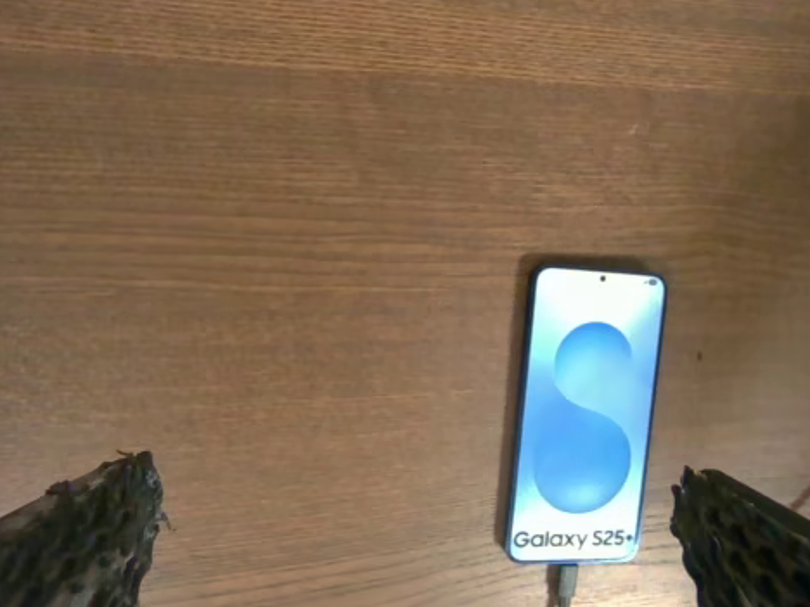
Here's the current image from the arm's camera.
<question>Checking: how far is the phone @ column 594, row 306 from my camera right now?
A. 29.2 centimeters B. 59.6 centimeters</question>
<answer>A. 29.2 centimeters</answer>
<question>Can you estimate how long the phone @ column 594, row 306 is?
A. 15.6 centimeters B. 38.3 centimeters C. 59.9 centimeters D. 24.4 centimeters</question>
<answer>A. 15.6 centimeters</answer>
